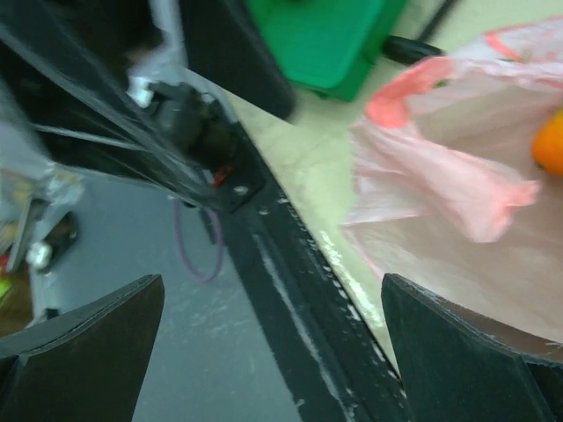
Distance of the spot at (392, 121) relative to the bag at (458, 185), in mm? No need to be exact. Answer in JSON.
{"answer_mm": 64}
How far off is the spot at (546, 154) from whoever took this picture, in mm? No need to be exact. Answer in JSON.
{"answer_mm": 310}
